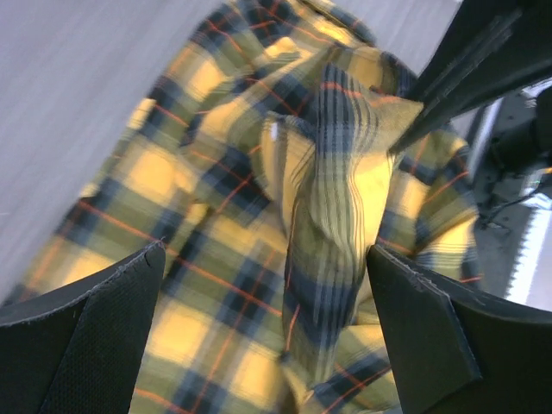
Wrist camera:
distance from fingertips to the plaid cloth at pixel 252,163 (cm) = 23.3
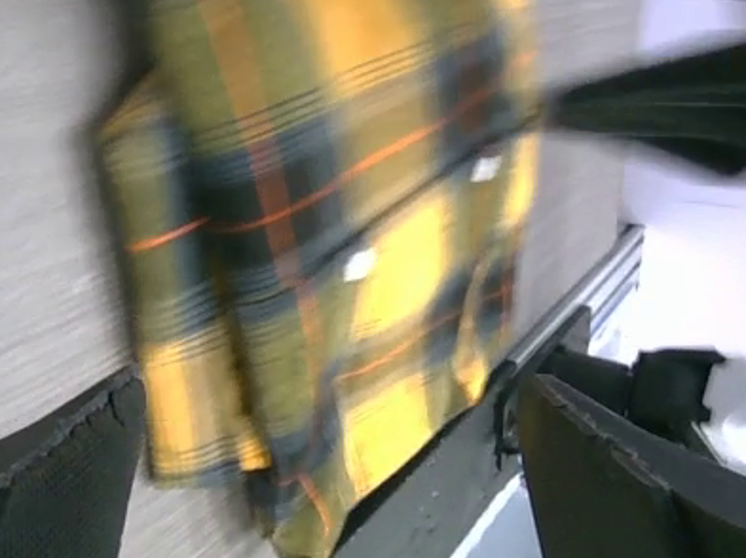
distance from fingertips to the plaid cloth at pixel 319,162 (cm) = 11.9
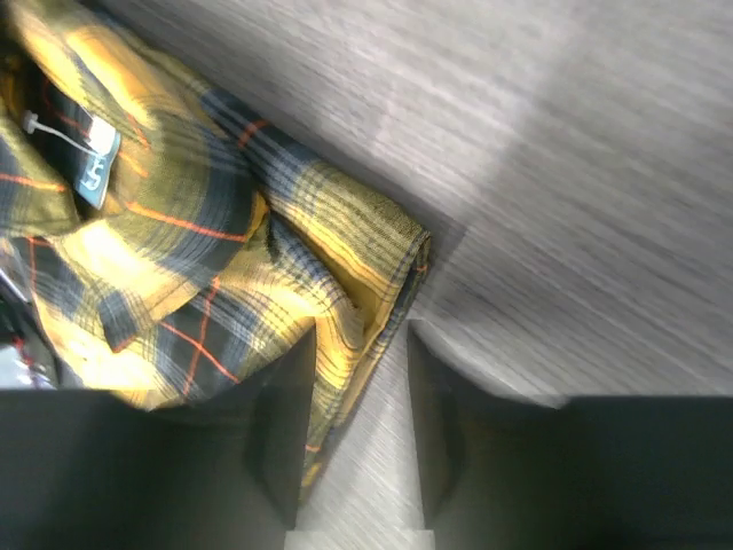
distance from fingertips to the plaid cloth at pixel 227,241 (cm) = 5.2
